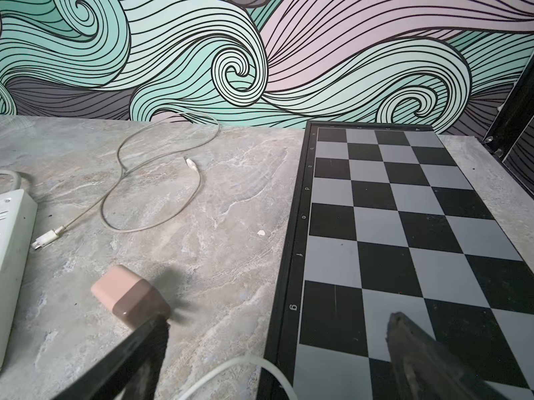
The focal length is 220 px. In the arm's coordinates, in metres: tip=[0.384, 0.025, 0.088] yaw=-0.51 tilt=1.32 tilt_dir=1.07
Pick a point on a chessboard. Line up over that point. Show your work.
Chessboard: at (397, 215)
Going straight down, the gripper lands at: (277, 363)
Error right in the image ≈ 0.109 m
Error up in the image ≈ 0.106 m
Image right, in the arm's axes = (cos(yaw), sin(yaw)) = (cos(-0.51), sin(-0.51)) = (0.873, -0.488)
Image up, in the arm's axes = (-sin(yaw), cos(yaw)) = (0.488, 0.873)
Move = error right * image right + error up * image up = 0.109 * (0.873, -0.488) + 0.106 * (0.488, 0.873) = (0.147, 0.039) m
New position = tip + move = (0.384, 0.025) + (0.147, 0.039) = (0.531, 0.064) m
Length of the move = sqrt(0.147^2 + 0.039^2) = 0.152 m
Lined up before moving (within 0.02 m)? 0.152 >= 0.02, so no
